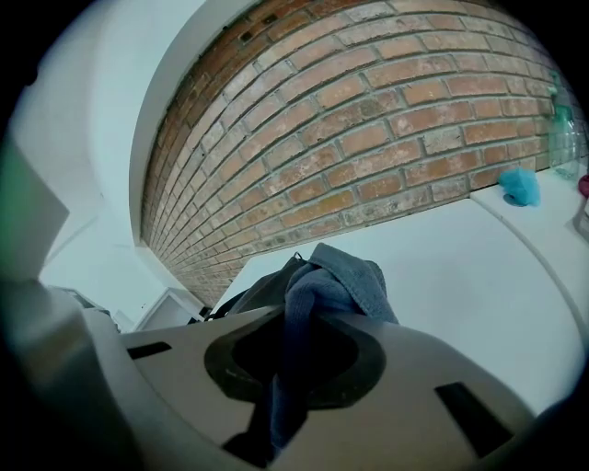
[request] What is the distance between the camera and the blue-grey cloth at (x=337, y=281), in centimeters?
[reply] 9.4 cm, roughly.
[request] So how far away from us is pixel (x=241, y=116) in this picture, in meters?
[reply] It's roughly 0.291 m from the lens.
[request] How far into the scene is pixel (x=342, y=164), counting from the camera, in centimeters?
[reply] Estimated at 30.0 cm.
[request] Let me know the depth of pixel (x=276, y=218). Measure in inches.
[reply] Pixel (x=276, y=218) sits about 17.7 in away.
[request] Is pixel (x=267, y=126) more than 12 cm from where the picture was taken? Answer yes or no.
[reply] Yes.
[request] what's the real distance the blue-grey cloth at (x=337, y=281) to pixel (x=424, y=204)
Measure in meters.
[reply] Straight line: 0.372 m.
